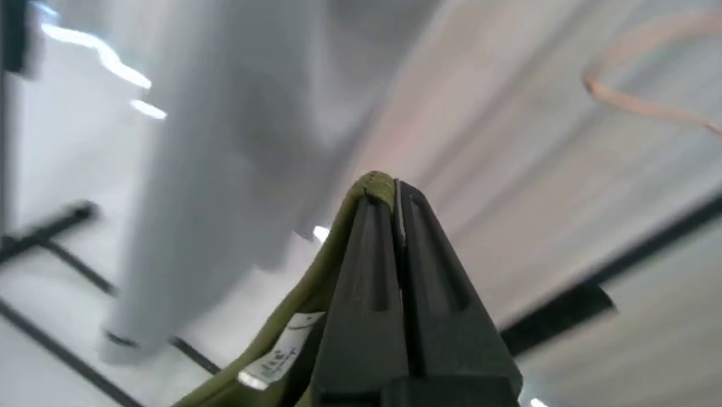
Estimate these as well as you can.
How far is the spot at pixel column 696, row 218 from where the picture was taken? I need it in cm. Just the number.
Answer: 33.0
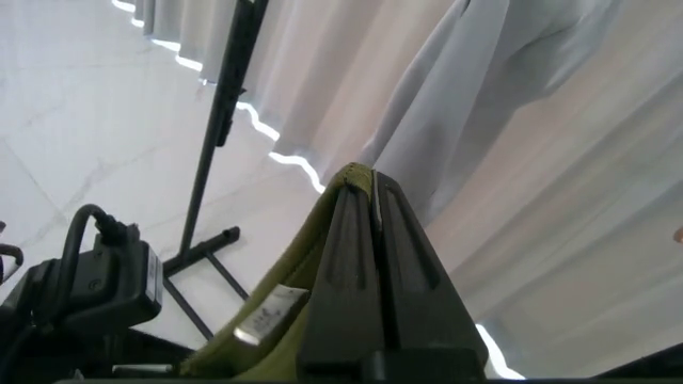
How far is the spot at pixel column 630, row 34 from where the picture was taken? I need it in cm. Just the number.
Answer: 74.2
